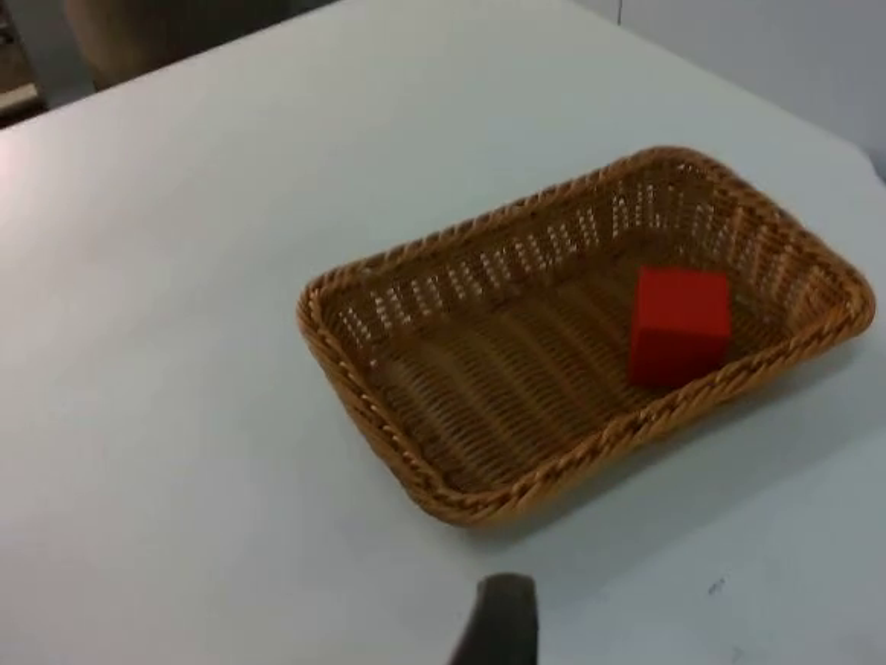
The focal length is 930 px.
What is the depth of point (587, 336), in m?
0.57
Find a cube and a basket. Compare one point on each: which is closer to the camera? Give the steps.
Cube: pixel (682, 316), depth ≈ 50.8 cm
Basket: pixel (468, 345), depth ≈ 56.8 cm
Compare the depths: 50.8 < 56.8
Closer to the camera: cube
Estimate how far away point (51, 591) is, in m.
0.47
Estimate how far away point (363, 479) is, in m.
0.52
